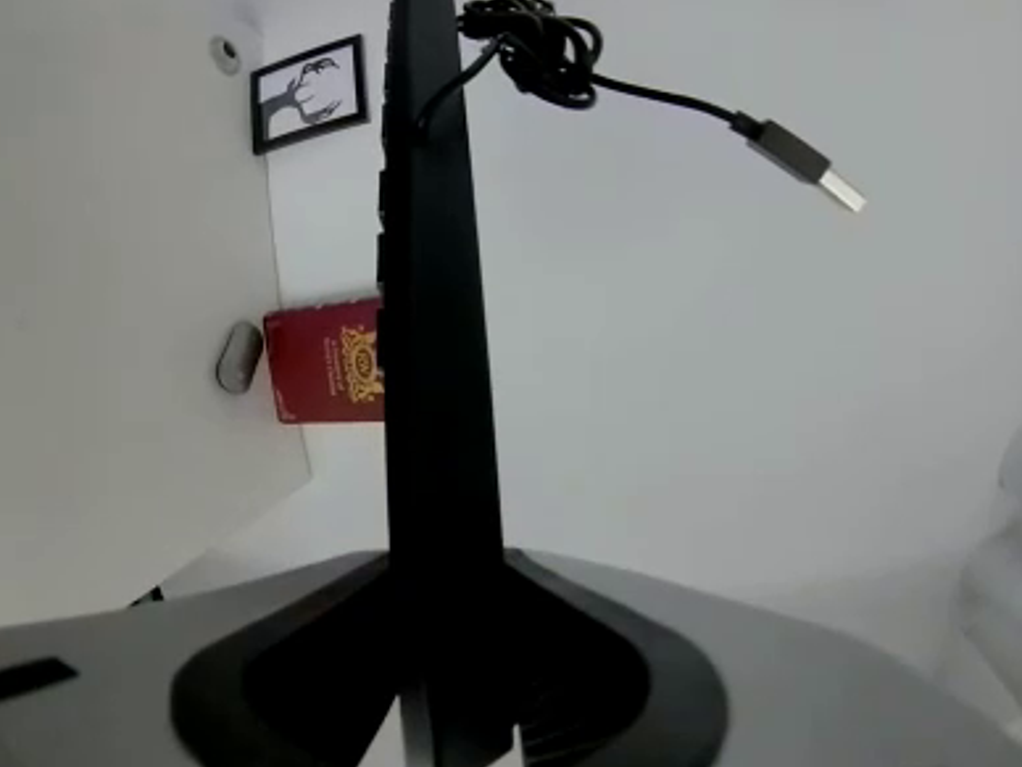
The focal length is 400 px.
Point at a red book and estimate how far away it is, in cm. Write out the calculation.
Location: (320, 351)
Opposite edges: (322, 306), (327, 419)
Apparent size = √((327 - 322)² + (419 - 306)²) = 113 px
Real size ≈ 16.5 cm
Distance from the camera = focal length · real size / apparent size = 400 · 16.5 / 113 = 58.4 cm
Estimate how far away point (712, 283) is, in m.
0.44
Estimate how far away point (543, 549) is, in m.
0.57
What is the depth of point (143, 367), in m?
0.38
